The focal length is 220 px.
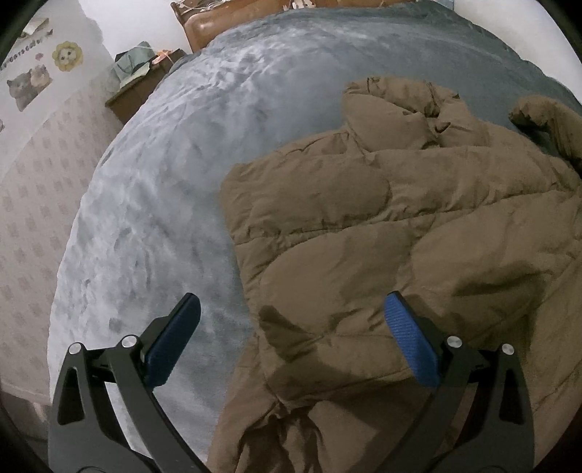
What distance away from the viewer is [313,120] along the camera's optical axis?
0.308m

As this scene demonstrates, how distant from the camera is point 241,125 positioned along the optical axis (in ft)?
1.134

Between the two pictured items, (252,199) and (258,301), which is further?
(252,199)

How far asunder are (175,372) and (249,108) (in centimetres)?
42.6

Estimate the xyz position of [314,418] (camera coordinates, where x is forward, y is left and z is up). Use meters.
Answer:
(0.111, -0.016, -0.123)

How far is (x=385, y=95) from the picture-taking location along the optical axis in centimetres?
24.0

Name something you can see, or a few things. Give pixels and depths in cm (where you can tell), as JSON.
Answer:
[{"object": "grey-blue blanket", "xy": [163, 181], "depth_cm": 31.4}, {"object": "dark nightstand", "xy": [142, 87], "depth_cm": 109.1}, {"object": "brown padded headboard", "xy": [232, 22]}, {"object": "brown quilted jacket", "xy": [382, 226]}]

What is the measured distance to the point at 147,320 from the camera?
0.201 m

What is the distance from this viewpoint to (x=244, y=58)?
0.613 meters

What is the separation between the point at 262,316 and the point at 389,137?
0.657ft

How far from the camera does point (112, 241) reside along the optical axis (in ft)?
0.927

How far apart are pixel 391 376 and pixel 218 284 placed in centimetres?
17.3

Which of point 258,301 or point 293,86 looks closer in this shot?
point 258,301

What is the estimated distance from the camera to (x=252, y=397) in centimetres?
11.4

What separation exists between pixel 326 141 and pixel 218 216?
0.487ft

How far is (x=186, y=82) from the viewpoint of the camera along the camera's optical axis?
647mm

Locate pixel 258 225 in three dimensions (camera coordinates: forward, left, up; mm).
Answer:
(166, 23, 5)

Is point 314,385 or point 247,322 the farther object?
point 247,322
